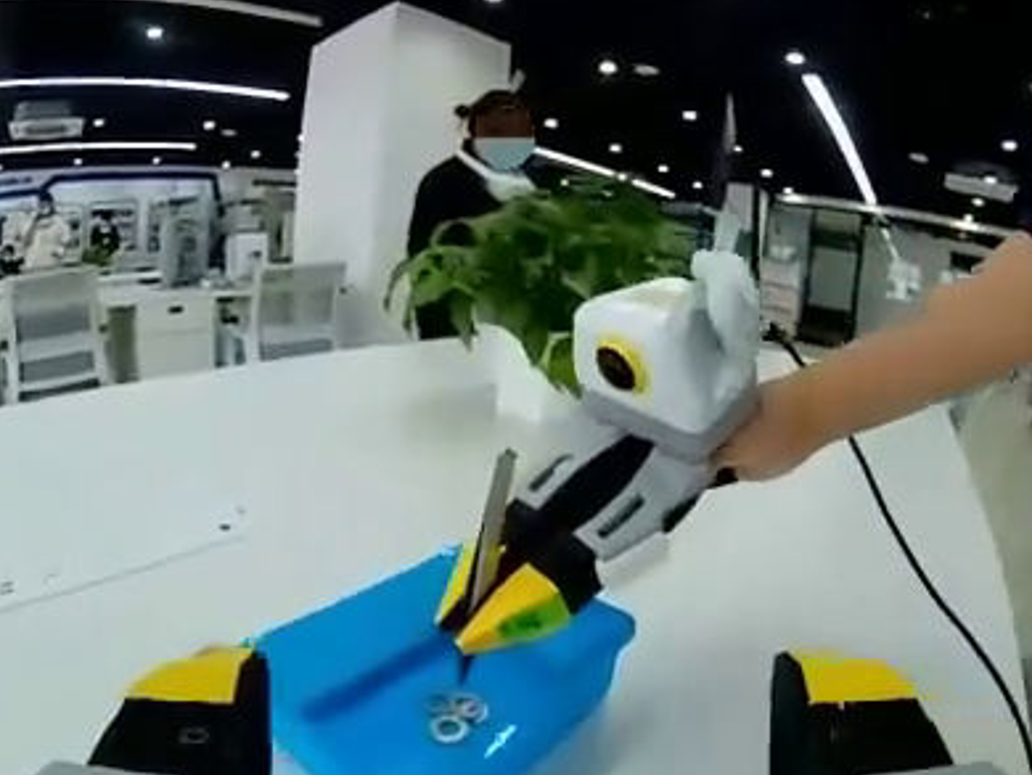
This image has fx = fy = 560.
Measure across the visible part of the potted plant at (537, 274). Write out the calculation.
Physical span ≈ 29.2 cm
Edge pixels: (478, 339), (621, 183)
Apparent span = sqrt((621 - 478)^2 + (339 - 183)^2) = 212 px
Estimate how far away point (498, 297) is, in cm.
65.3
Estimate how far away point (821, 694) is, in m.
0.078
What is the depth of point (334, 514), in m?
0.463
